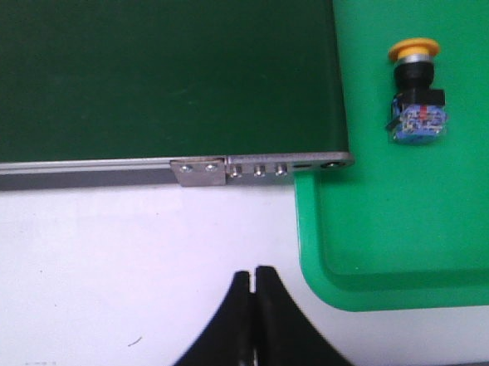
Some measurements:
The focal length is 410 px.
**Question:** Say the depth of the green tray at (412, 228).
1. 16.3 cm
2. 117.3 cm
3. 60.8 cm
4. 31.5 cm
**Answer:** 4

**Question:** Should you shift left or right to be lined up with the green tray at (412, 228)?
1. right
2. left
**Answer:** 1

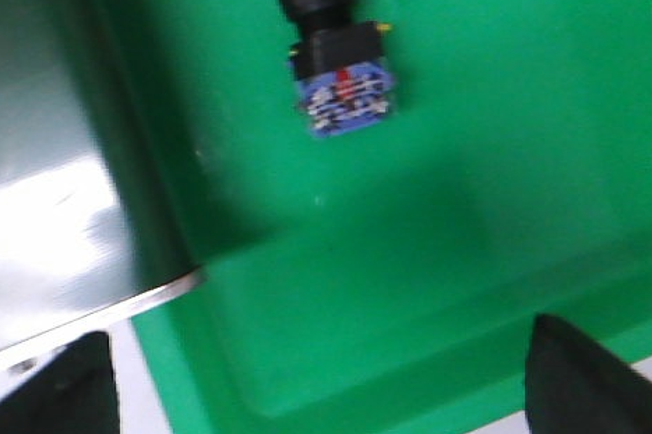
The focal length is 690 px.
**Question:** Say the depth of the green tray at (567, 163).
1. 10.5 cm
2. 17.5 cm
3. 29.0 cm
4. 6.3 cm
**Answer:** 3

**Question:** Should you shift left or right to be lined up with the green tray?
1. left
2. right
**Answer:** 2

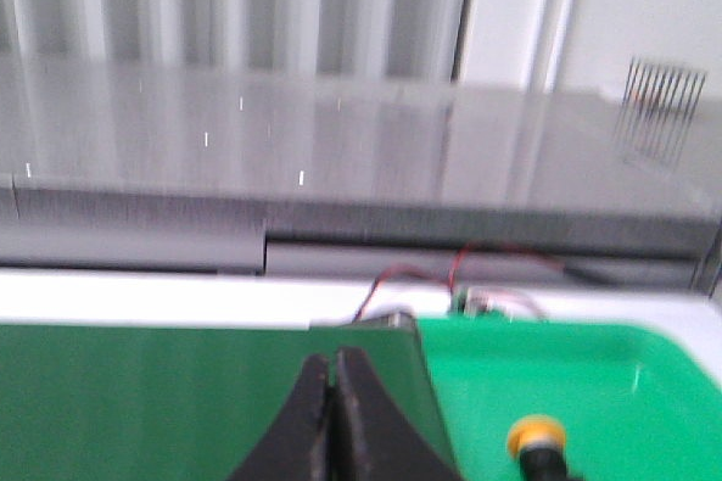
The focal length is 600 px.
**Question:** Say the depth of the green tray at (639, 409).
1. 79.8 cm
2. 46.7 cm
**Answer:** 2

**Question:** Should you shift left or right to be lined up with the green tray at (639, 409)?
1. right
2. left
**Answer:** 1

